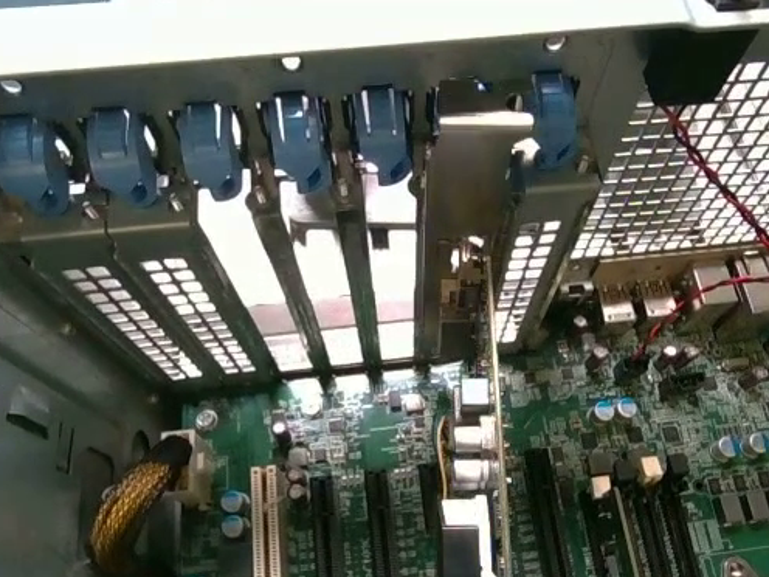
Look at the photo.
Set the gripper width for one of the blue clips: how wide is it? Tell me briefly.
Roughly 0.5 inches.
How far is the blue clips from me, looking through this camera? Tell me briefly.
Approximately 5.4 inches.
